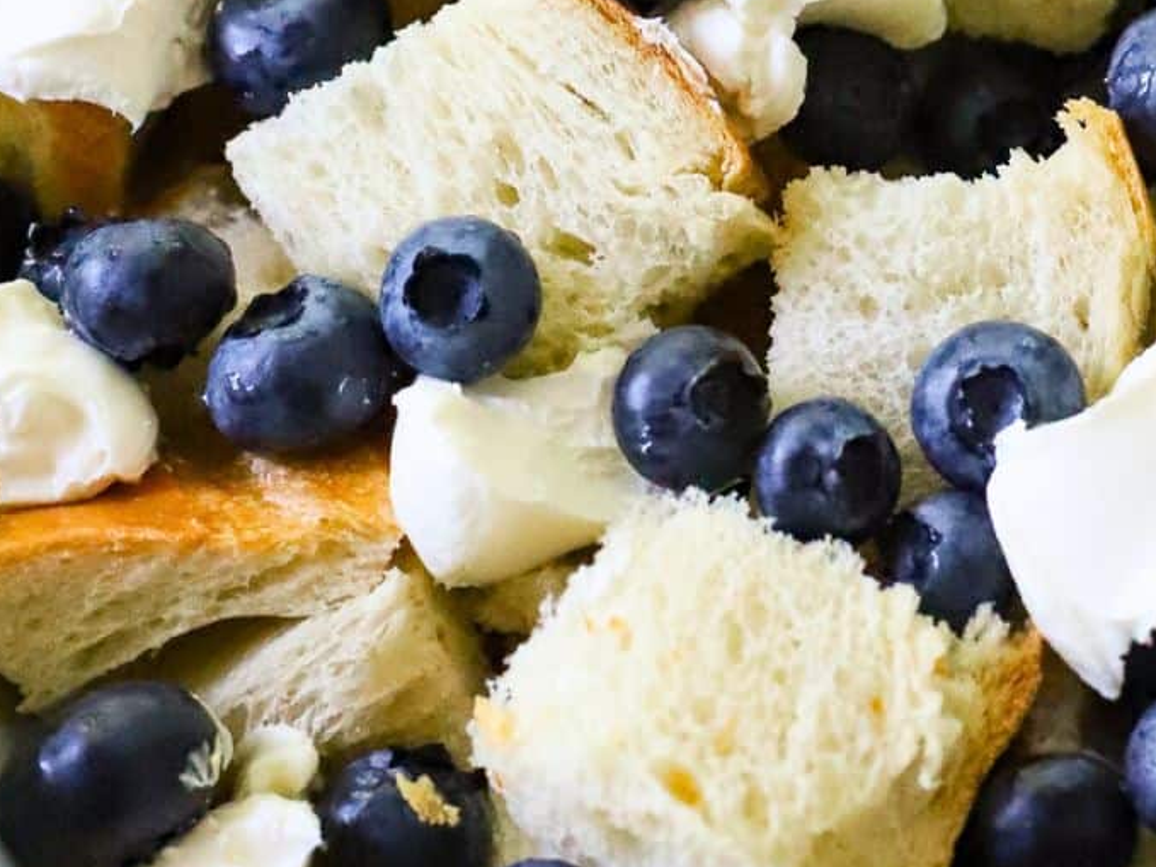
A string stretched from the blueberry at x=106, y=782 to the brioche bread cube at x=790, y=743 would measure 52 millimeters.
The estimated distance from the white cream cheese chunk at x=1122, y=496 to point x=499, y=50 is 63 millimeters.
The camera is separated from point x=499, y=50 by 345 millimeters.
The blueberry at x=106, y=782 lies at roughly 324 millimeters from the camera.
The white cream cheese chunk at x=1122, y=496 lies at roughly 326 millimeters from the camera.
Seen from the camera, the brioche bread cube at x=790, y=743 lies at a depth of 318 millimeters.
